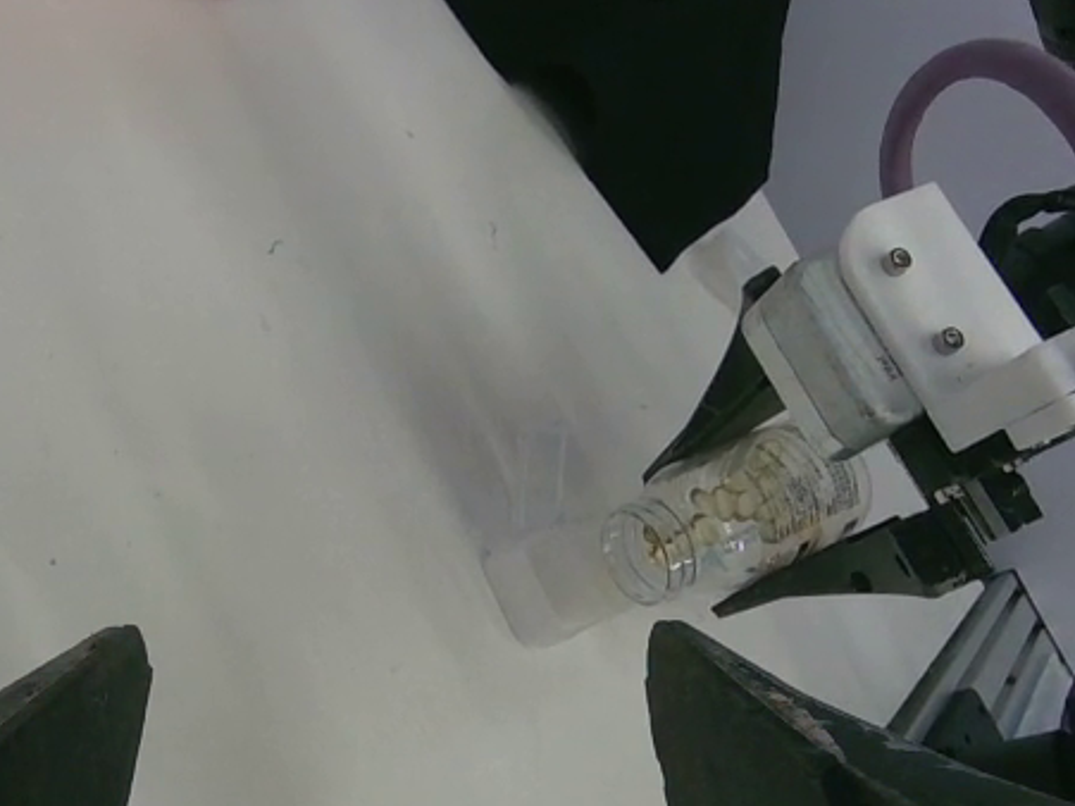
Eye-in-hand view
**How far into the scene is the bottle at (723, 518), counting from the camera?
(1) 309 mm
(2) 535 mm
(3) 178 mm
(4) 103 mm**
1

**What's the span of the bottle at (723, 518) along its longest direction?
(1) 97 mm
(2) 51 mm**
1

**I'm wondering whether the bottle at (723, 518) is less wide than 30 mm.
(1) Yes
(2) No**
2

